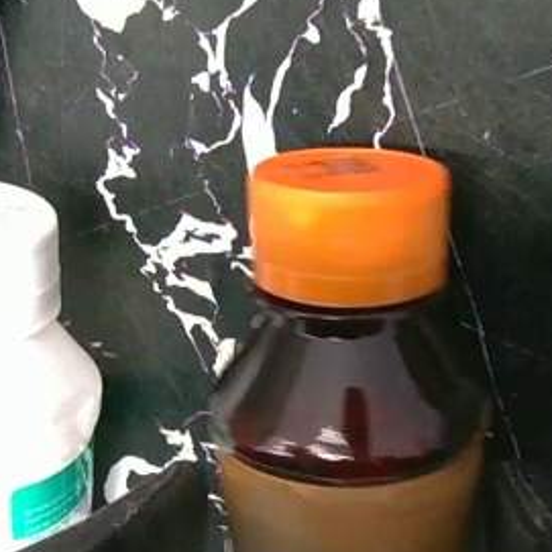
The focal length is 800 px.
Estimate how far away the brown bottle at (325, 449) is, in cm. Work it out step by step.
Real size ≈ 4.1 cm
Endpoints: (221, 449), (481, 449)
Size in the image = 481 - 221 = 260 px
Distance from the camera = focal length * real size / size in the image = 800 * 4.1 / 260 = 12.6 cm
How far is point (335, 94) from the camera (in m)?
0.132
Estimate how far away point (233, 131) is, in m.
0.141
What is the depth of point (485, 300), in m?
0.141
